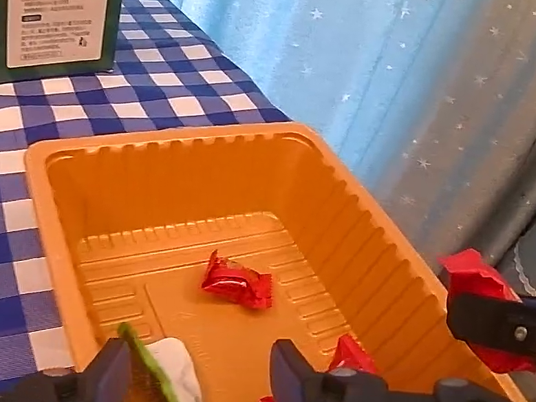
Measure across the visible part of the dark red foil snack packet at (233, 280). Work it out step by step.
Actual size ≈ 4.7 cm
Endpoints: (206, 269), (272, 297)
Size in pixels = √((272 - 206)² + (297 - 269)²) = 72 px
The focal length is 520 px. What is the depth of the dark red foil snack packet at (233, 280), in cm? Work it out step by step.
Depth = focal length · actual size / size in pixels = 520 · 4.7 / 72 = 33.9 cm
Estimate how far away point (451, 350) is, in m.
0.272
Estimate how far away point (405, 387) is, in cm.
29.8
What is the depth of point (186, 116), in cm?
47.3
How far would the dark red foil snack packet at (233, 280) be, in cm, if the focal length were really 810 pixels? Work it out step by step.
Depth = focal length · actual size / size in pixels = 810 · 4.7 / 72 = 52.9 cm
